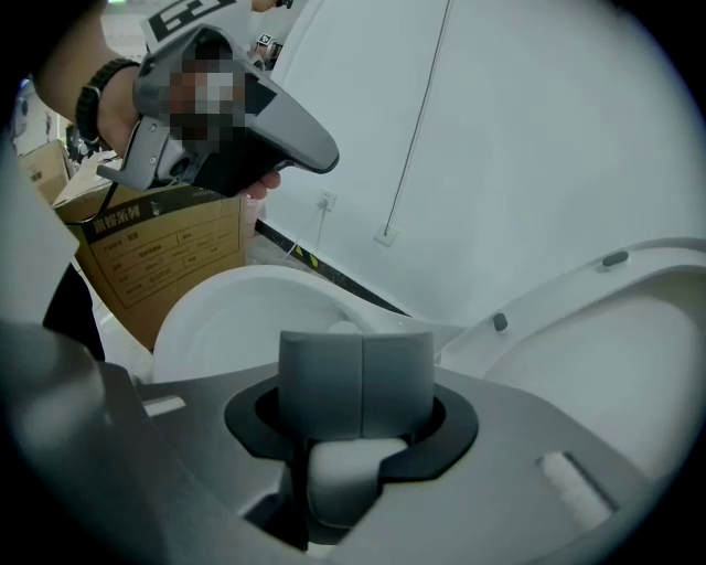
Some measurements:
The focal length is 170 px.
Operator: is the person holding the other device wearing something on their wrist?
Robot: yes, a dark wristband
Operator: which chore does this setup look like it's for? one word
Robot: cleaning
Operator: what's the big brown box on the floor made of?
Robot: looks like cardboard
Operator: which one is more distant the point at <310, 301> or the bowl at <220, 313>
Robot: point at <310, 301>
